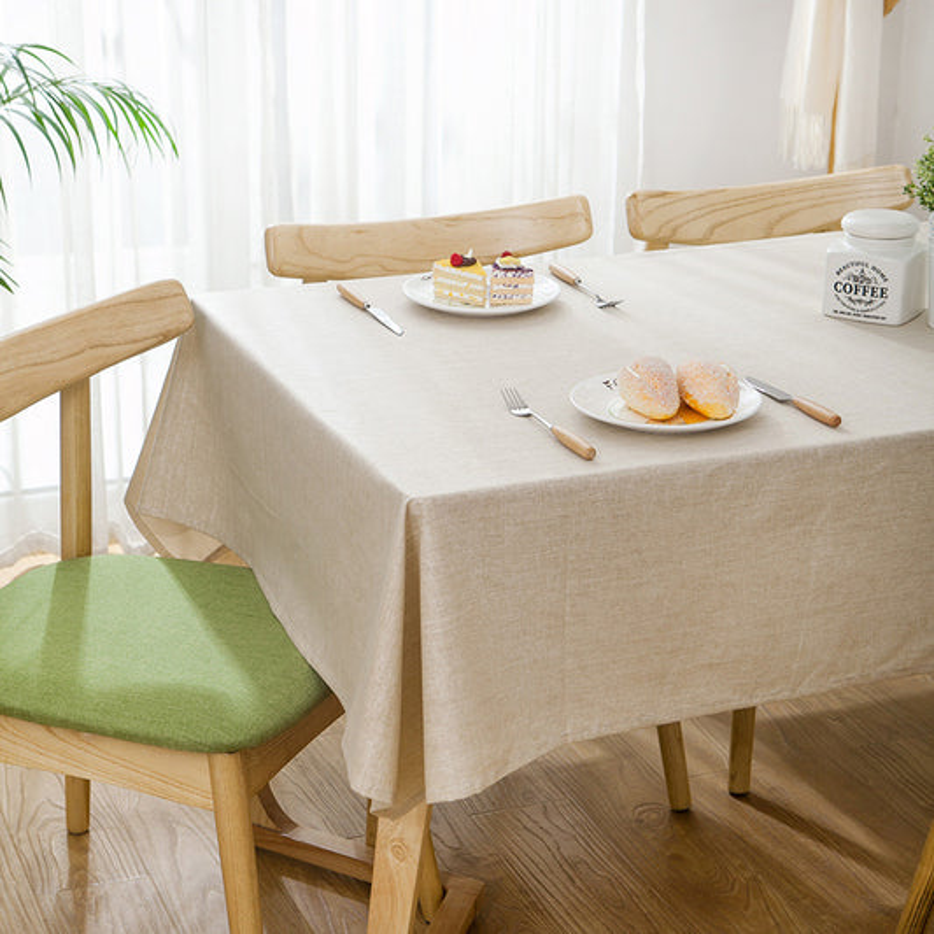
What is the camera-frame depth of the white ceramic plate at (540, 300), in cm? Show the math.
Opposite edges: (403, 292), (560, 293)
True size across the line of sight ≈ 20.4 cm
Size in the image = √((560 − 403)² + (293 − 292)²) = 157 px
Focal length ≈ 1340 px
Distance = focal length × true size / size in the image = 1340 × 20.4 / 157 = 174.1 cm
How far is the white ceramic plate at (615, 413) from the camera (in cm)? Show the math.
Opposite edges: (569, 401), (759, 410)
True size across the line of sight ≈ 18.6 cm
Size in the image = √((759 − 569)² + (410 − 401)²) = 190 px
Distance = focal length × true size / size in the image = 1340 × 18.6 / 190 = 131.2 cm
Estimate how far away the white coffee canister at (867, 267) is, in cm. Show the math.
Opposite edges: (873, 208), (873, 324)
True size across the line of sight ≈ 14.1 cm
Size in the image = 324 − 208 = 116 px
Distance = focal length × true size / size in the image = 1340 × 14.1 / 116 = 162.9 cm
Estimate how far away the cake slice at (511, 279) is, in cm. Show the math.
Opposite edges: (509, 252), (509, 306)
True size across the line of sight ≈ 6.9 cm
Size in the image = 306 − 252 = 54 px
Distance = focal length × true size / size in the image = 1340 × 6.9 / 54 = 171.2 cm
